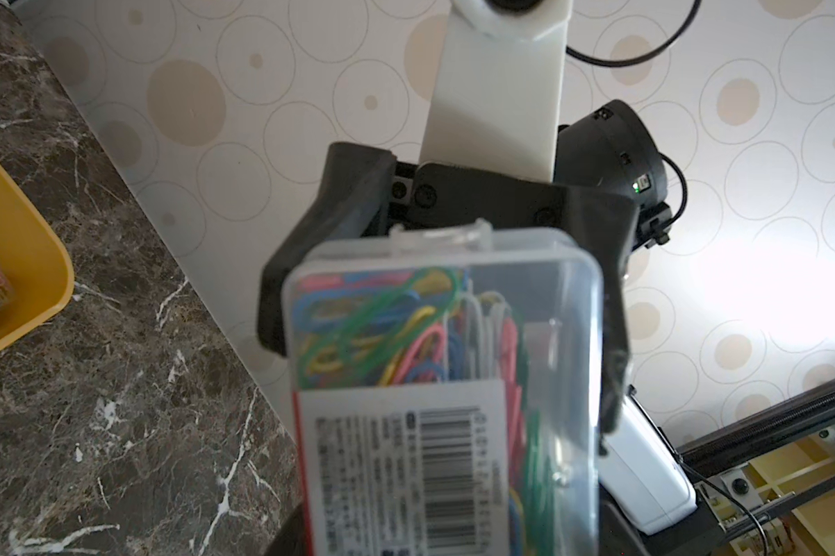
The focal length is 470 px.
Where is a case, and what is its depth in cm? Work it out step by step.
Pixel: (447, 325)
Endpoints: (300, 461), (596, 432)
Size in pixels = √((596 - 300)² + (461 - 432)²) = 297 px
Actual size ≈ 4.5 cm
Depth = focal length × actual size / size in pixels = 470 × 4.5 / 297 = 7.1 cm
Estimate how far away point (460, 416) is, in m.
0.071
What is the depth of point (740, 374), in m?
0.739
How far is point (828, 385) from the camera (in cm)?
74.2
